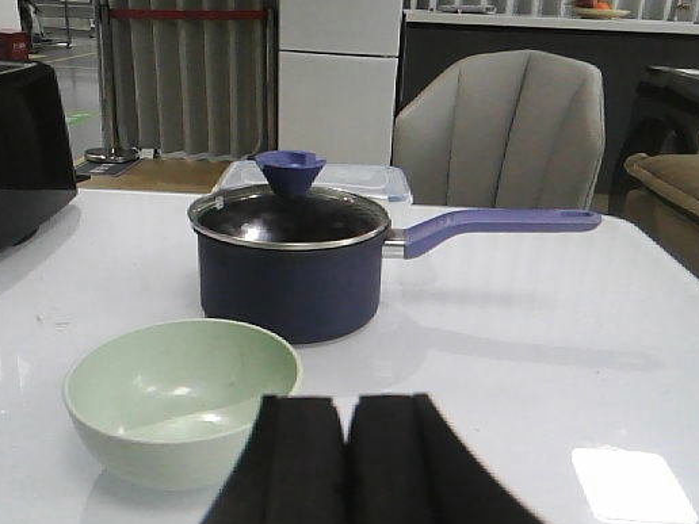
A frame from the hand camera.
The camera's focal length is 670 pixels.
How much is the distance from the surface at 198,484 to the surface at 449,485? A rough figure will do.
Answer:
A straight line from the surface at 198,484 to the surface at 449,485 would be 30 cm long.
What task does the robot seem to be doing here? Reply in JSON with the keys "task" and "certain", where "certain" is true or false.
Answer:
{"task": "handling kitchenware on a table", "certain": false}
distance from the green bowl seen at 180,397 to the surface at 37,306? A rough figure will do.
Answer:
The direct distance between the green bowl seen at 180,397 and the surface at 37,306 works out to 20 cm.
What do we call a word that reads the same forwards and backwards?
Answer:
A word that reads the same in both directions is called a palindrome.
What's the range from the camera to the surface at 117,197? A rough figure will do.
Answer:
The distance between the camera and the surface at 117,197 comes out to 88 cm.
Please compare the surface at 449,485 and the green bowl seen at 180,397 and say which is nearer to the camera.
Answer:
Between the surface at 449,485 and the green bowl seen at 180,397, the lens is nearest to the surface at 449,485.
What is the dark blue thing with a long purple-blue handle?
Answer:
A saucepan with a lid
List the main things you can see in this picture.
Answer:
Lidded pot, green bowl, white table, padded chair, clear plastic container, gripper fingers
